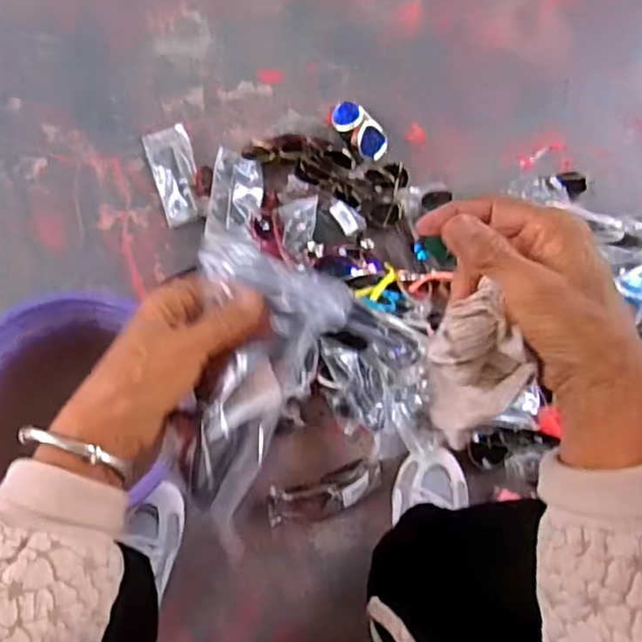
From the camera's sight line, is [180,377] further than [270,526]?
No

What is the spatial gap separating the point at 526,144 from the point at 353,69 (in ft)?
1.13

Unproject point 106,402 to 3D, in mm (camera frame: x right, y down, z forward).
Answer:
(-113, 42, 315)

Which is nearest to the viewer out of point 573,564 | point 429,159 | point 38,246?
point 573,564

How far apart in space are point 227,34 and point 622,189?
783mm

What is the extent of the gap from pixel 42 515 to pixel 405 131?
944mm

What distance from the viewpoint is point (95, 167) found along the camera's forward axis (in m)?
0.97

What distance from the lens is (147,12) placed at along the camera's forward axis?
115.8 centimetres

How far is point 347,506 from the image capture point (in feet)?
2.64

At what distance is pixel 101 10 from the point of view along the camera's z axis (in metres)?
1.15

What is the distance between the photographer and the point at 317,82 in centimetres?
110.4

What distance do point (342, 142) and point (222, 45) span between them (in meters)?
0.33

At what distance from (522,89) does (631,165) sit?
239 mm

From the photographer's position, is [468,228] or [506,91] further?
[506,91]

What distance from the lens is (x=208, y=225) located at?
92.0 cm

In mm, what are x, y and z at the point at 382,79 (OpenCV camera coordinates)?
(114, -460, 1136)

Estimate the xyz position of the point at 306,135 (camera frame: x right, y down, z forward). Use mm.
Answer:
(-27, -328, 1049)

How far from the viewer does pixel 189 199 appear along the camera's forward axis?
956 mm

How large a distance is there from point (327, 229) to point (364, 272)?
0.319 ft

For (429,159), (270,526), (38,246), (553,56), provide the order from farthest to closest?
1. (553,56)
2. (429,159)
3. (38,246)
4. (270,526)

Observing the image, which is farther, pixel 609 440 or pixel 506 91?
pixel 506 91

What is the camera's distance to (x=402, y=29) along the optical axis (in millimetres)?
1200

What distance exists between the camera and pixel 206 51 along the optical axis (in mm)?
1120
